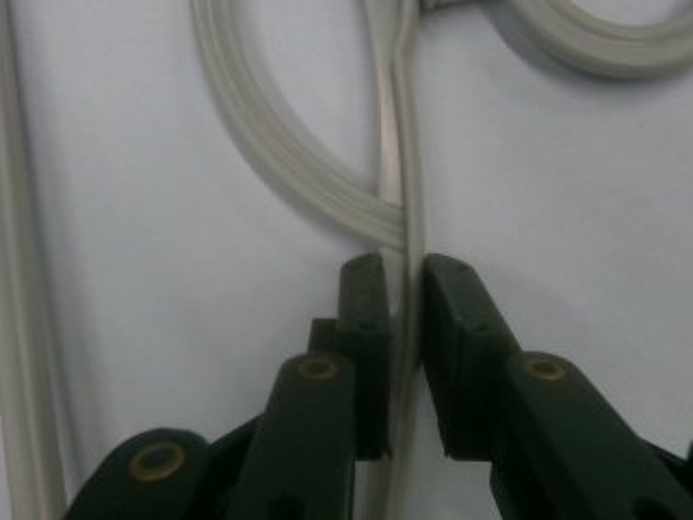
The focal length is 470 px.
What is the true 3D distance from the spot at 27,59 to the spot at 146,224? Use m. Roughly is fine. 0.04m
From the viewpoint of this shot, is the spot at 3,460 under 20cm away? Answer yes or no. yes
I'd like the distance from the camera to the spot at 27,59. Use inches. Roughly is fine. 4in
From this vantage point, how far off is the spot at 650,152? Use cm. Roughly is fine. 11cm
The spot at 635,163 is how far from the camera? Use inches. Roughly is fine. 4in
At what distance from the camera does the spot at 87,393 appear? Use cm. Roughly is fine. 11cm
